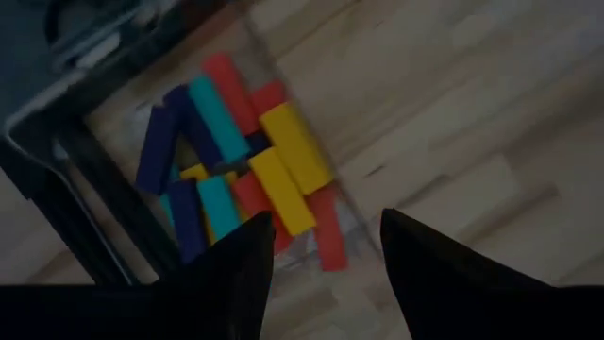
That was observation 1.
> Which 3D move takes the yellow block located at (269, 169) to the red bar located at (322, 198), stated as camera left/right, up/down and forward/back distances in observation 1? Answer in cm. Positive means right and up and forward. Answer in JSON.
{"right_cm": 4.5, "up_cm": -2.6, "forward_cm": 1.7}
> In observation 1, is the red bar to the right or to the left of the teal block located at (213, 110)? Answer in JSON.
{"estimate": "right"}
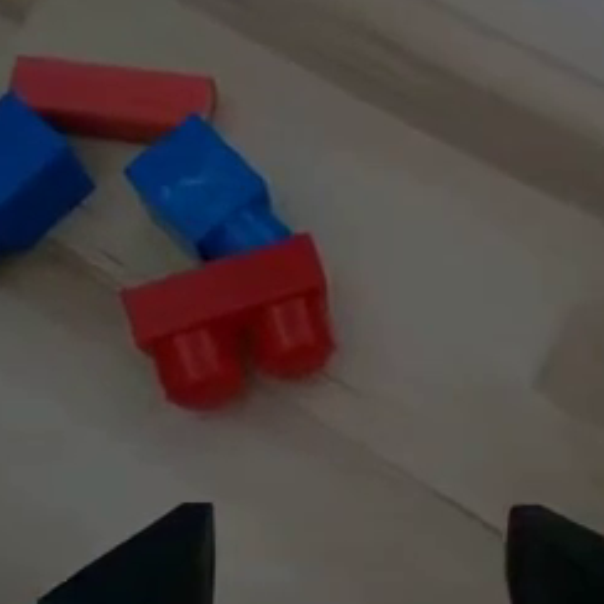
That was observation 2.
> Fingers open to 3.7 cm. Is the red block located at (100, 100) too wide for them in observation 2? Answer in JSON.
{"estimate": false}
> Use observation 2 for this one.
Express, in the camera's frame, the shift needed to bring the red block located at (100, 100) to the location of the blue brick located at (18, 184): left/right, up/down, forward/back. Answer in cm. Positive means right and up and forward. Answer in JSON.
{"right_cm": -2.2, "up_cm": -3.7, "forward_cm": -2.4}
